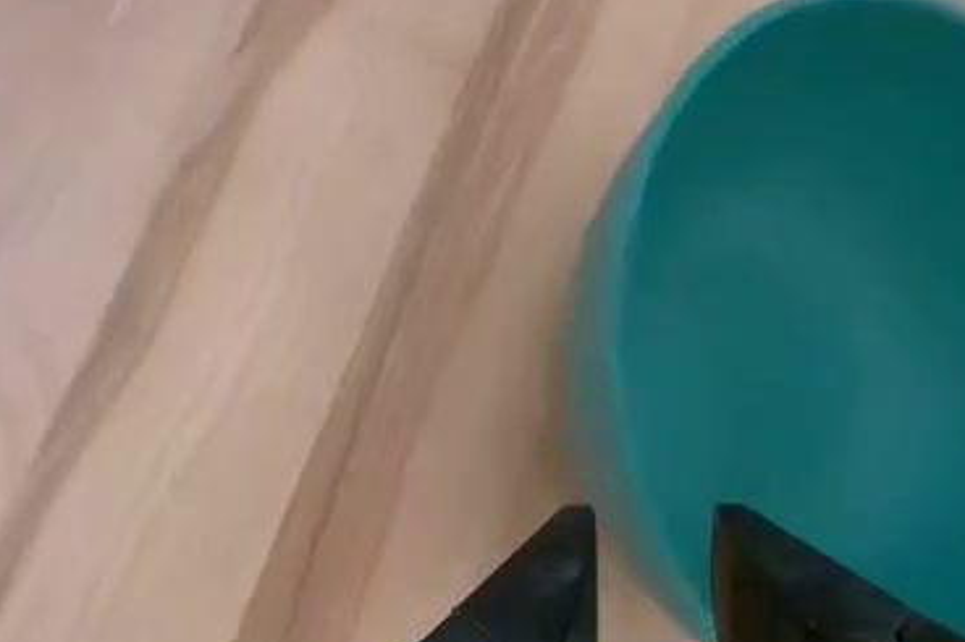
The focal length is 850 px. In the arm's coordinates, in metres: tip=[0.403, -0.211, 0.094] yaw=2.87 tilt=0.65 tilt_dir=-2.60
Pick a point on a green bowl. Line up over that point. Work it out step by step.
Green bowl: pixel (874, 344)
Going straight down, the gripper lands at: (442, 531)
Error right in the image ≈ 0.112 m
Error up in the image ≈ 0.048 m
Image right, in the arm's axes = (cos(yaw), sin(yaw)) = (cos(2.87), sin(2.87)) = (-0.963, 0.268)
Image up, in the arm's axes = (-sin(yaw), cos(yaw)) = (-0.268, -0.963)
Move = error right × image right + error up × image up = 0.112 × (-0.963, 0.268) + 0.048 × (-0.268, -0.963) = (-0.121, -0.016) m
Target = tip + move = (0.403, -0.211) + (-0.121, -0.016) = (0.282, -0.227) m
Distance to move = √((-0.121)² + (-0.016)²) = 0.122 m
Lined up before moving (within 0.02 m)? 0.122 ≥ 0.02, so no
